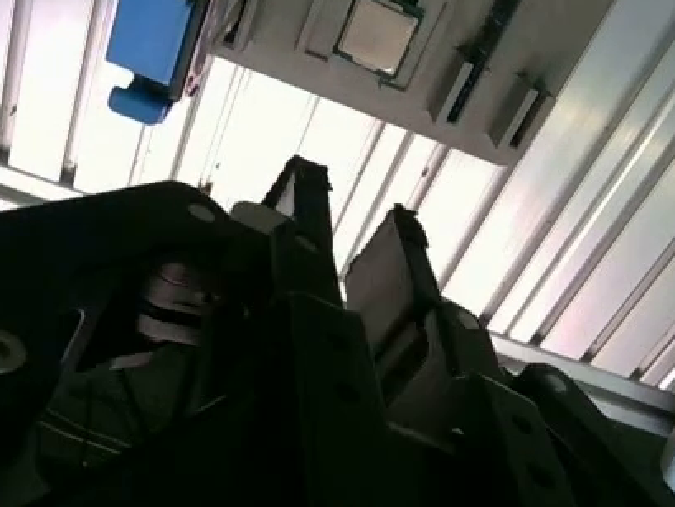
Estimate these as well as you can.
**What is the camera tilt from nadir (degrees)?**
31°

